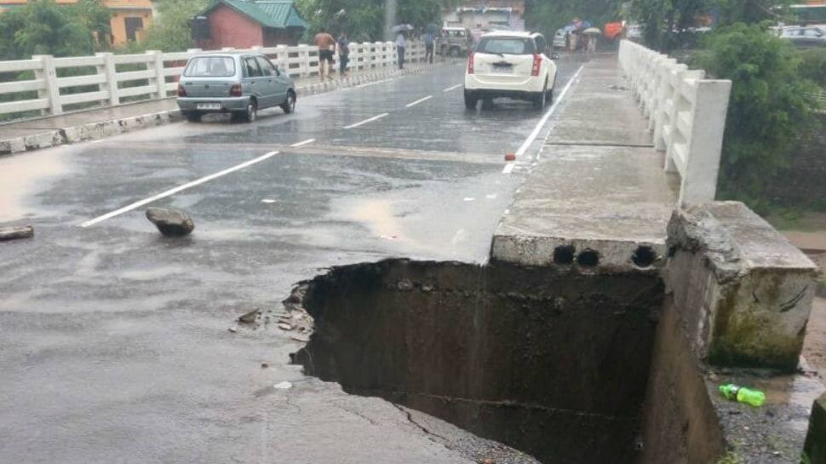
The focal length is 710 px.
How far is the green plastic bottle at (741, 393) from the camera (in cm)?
389.7
